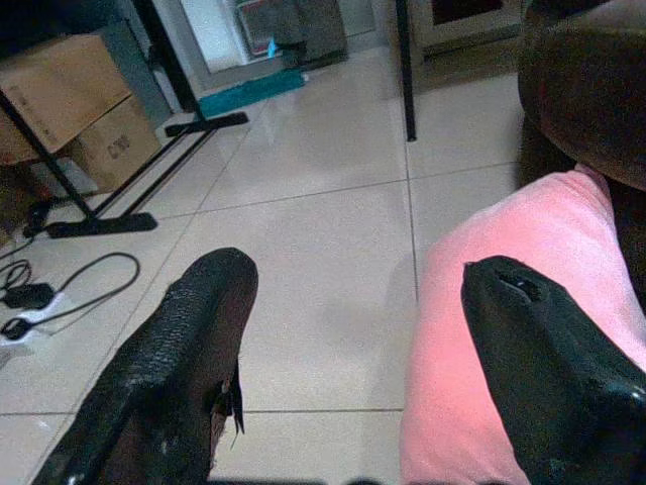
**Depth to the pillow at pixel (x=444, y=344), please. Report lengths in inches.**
17.3 inches

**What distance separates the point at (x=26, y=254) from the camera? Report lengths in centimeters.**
112.8 centimeters

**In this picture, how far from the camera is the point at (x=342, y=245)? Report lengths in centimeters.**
82.4 centimeters

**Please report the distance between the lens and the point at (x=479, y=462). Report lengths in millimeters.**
374 millimeters

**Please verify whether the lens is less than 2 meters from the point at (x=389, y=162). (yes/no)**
yes

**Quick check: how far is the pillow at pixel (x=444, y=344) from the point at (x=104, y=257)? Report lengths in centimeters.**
89.2 centimeters

